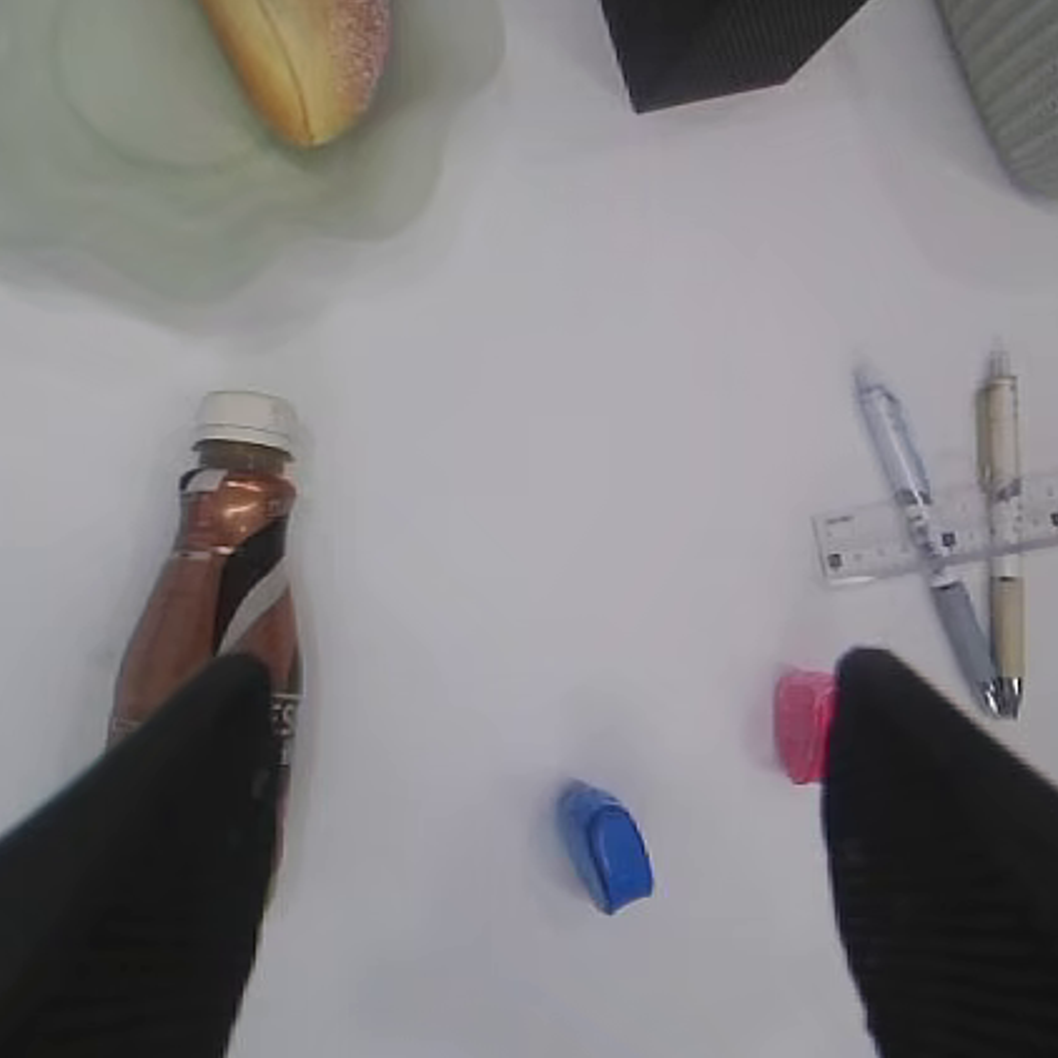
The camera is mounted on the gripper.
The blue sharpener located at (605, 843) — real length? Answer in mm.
45 millimeters
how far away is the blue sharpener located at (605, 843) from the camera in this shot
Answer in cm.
41.1 centimeters
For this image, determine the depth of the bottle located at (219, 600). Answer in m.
0.382 meters
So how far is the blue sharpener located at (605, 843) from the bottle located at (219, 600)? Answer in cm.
15.1 centimeters
